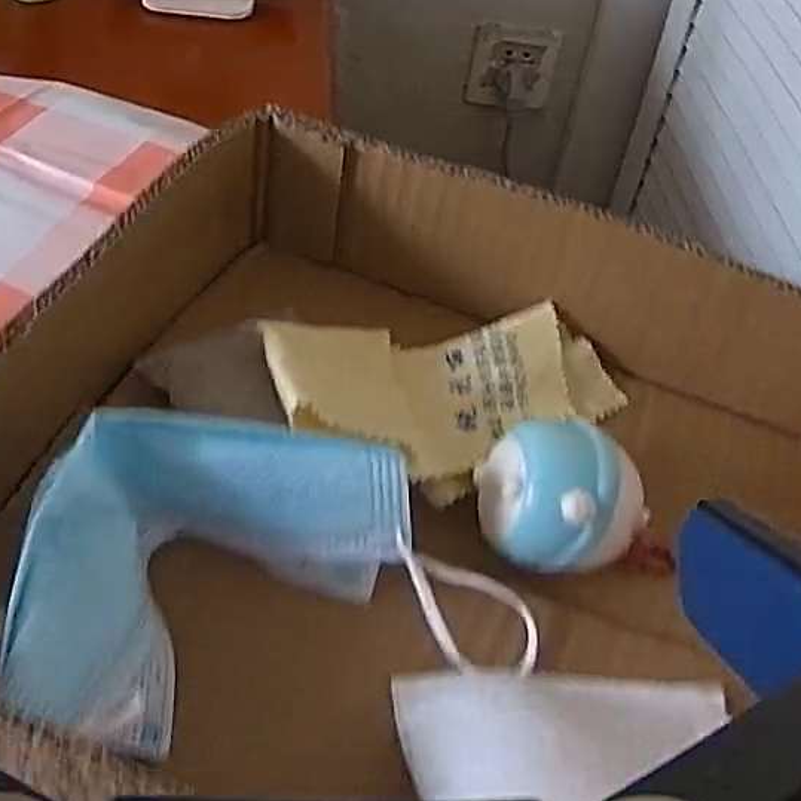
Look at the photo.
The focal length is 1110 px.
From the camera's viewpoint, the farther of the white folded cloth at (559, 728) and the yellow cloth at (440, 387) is the yellow cloth.
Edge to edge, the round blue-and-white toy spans 1.9 inches.
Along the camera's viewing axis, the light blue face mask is 11.6 inches out.
